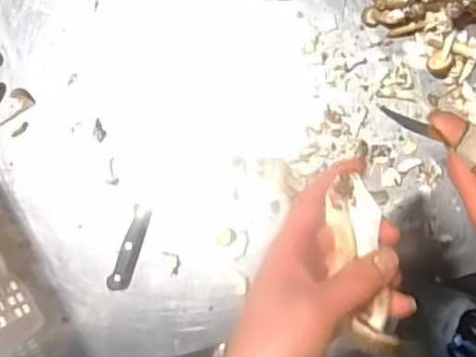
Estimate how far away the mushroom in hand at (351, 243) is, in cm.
34.4
